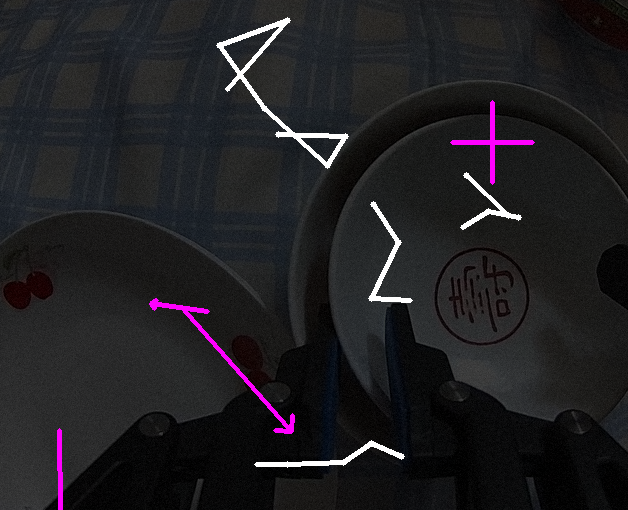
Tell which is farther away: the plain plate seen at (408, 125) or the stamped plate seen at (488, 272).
The stamped plate.
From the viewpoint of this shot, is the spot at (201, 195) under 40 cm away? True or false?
True.
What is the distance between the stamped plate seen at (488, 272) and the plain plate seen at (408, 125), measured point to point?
About 6.6 cm.
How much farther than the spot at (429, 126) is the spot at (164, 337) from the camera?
About 4.8 cm.
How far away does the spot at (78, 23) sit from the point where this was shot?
About 18.9 cm.
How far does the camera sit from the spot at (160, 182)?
About 17.1 cm.
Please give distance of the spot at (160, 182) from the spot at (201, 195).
About 2.2 cm.
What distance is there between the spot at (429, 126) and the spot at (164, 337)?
About 13.2 cm.
